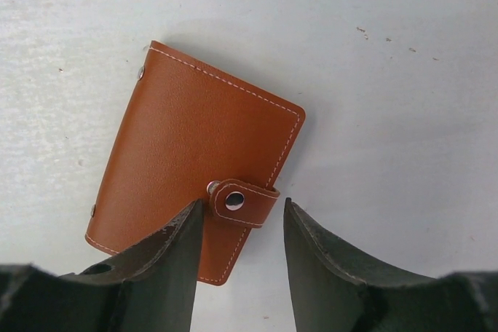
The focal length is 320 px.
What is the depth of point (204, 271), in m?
0.165
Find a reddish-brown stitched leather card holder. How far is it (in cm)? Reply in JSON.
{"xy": [210, 129], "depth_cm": 14.5}
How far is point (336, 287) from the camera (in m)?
0.063
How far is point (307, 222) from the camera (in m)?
0.114
